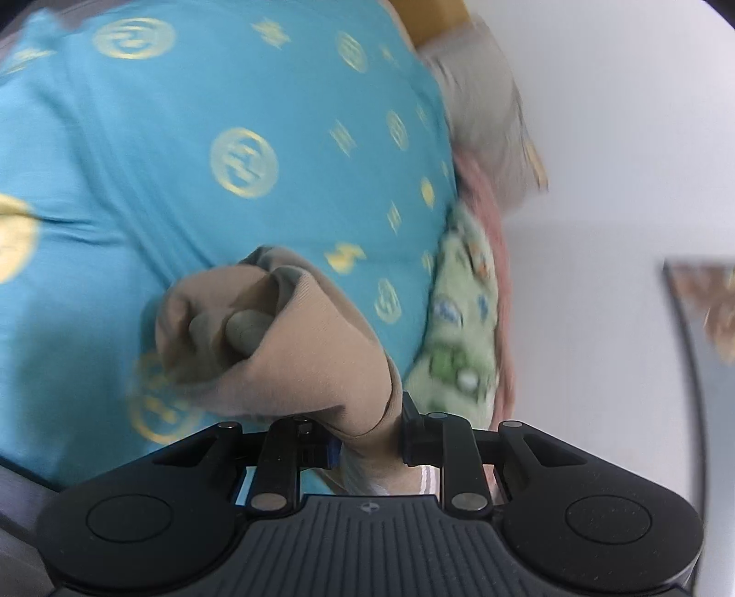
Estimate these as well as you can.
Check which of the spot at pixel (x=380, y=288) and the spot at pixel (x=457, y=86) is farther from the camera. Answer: The spot at pixel (x=457, y=86) is deeper.
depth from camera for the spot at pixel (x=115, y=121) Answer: The camera is 19.1 cm from the spot at pixel (x=115, y=121).
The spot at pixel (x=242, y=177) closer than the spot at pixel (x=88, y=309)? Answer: no
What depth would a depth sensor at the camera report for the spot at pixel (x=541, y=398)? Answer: Close to 89.5 cm.
